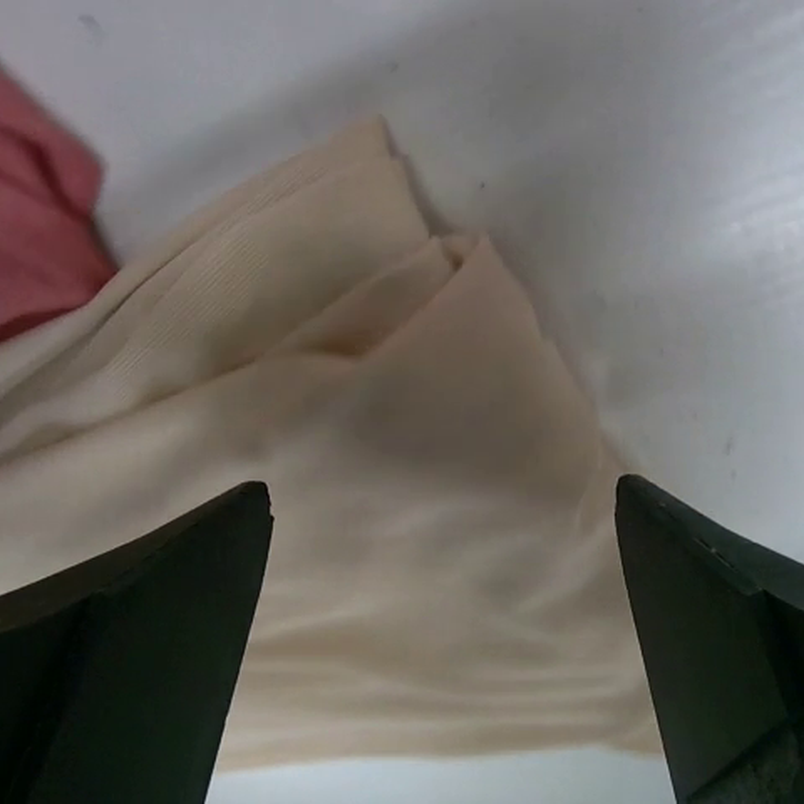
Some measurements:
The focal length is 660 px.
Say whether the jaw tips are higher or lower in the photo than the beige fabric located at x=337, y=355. Lower.
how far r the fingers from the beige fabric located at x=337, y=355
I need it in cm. 4.4 cm.
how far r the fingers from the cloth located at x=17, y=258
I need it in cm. 11.8 cm.
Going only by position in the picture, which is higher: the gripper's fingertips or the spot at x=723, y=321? The spot at x=723, y=321.
